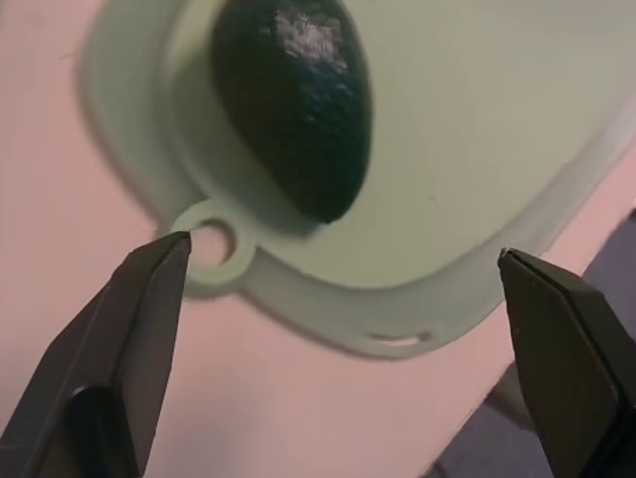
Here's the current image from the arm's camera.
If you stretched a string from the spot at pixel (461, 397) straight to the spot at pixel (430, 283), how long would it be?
52mm.
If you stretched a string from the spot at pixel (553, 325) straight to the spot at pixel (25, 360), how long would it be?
223mm.
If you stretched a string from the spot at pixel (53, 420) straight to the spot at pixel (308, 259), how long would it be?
176mm.
